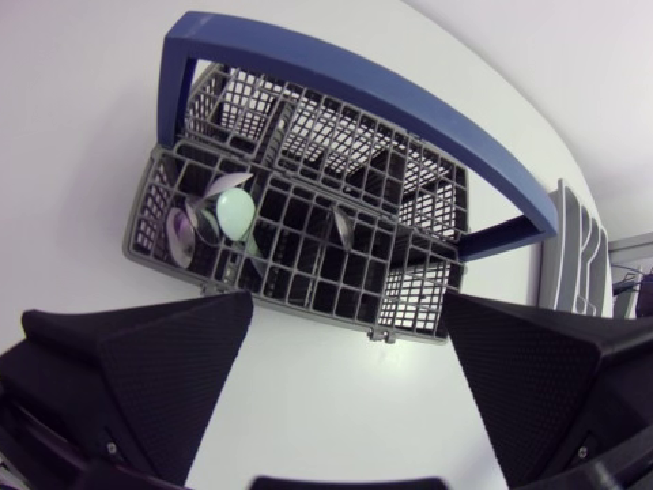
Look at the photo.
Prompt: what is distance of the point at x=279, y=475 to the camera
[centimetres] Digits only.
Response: 25.1

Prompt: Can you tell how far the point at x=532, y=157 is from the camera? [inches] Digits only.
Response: 19.9

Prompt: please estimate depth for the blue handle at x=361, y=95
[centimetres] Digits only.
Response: 8.8

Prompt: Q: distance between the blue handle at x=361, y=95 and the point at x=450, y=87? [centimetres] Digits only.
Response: 45.1

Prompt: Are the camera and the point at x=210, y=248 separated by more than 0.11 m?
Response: Yes.

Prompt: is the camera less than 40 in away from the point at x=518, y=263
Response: Yes.

